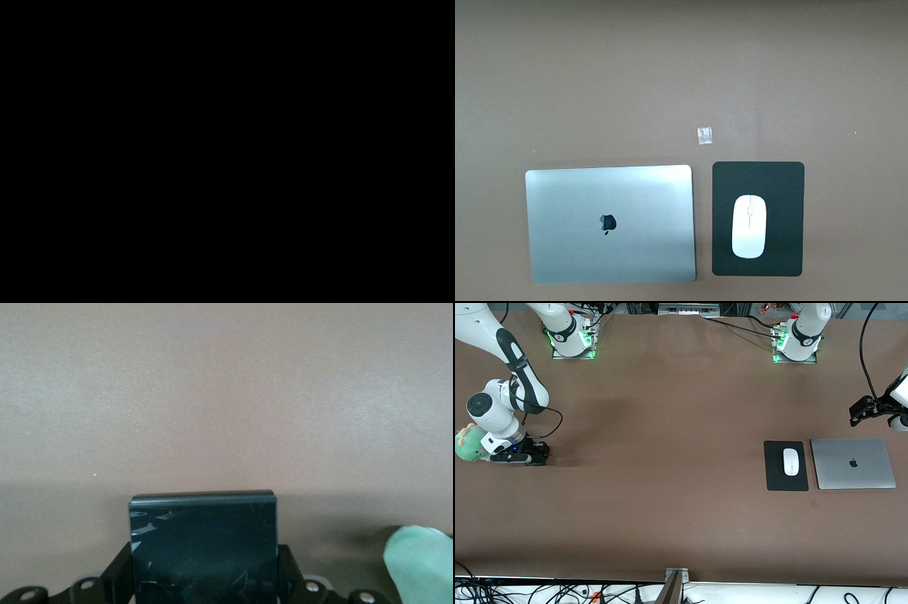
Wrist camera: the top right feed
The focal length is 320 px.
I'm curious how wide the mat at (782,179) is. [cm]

roughly 16.2 centimeters

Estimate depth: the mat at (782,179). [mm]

568 millimeters or so.

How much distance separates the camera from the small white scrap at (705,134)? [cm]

I'd say 56.7 centimeters.

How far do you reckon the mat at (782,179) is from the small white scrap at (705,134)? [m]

Approximately 0.157 meters.

